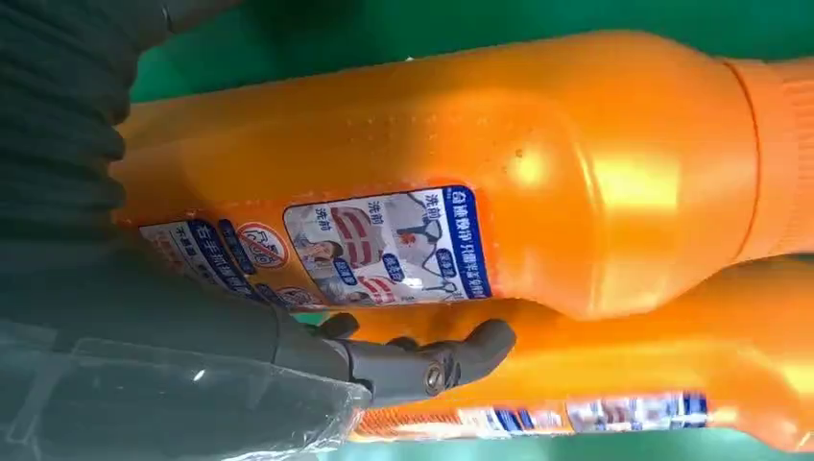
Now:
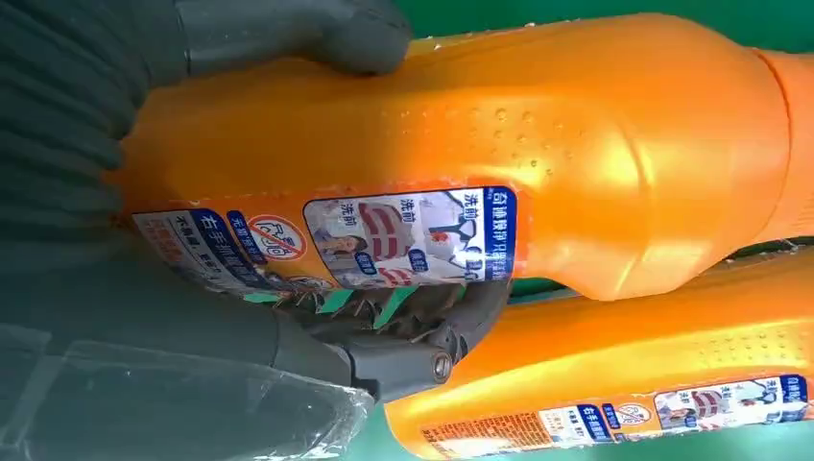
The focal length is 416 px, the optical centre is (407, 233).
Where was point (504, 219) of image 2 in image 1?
moved
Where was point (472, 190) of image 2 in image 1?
moved
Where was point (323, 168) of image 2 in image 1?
moved
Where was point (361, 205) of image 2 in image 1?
moved
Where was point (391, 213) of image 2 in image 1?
moved
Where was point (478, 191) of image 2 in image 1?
moved
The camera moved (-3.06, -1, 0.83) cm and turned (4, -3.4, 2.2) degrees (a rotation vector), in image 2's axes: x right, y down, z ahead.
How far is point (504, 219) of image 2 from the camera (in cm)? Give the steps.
Same point in image 1: it moved, so can't triangulate
Depth by eye ≈ 10.5 cm
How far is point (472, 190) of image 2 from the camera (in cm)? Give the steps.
Same point in image 1: it moved, so can't triangulate
Depth by eye ≈ 10.1 cm
